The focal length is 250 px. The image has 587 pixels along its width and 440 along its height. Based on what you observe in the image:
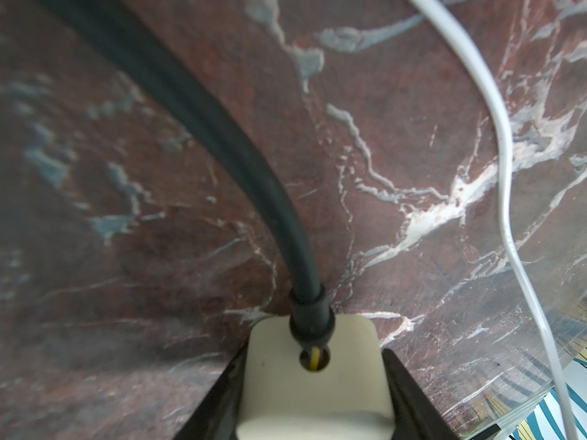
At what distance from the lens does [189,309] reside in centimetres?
7.8

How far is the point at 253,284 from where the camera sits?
3.23 inches

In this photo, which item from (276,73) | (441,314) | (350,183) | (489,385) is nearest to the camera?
(276,73)

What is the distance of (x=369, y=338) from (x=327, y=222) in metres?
0.040

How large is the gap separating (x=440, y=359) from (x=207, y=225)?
0.639ft

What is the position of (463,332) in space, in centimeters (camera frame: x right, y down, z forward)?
(12.1, 7.4, 16.6)

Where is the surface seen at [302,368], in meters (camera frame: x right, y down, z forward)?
(0.003, 0.042, 0.075)

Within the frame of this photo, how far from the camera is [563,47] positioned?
0.077m

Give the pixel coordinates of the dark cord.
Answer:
(229, 152)

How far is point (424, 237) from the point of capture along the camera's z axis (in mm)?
101

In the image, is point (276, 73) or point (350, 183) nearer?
point (276, 73)

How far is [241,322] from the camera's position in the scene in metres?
0.088

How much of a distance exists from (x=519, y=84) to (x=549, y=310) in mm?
253

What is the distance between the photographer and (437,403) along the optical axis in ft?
0.750

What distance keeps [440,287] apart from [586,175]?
0.101 m

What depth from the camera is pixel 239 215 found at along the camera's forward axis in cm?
6.9

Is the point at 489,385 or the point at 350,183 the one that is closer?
the point at 350,183

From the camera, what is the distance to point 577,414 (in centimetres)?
48.4
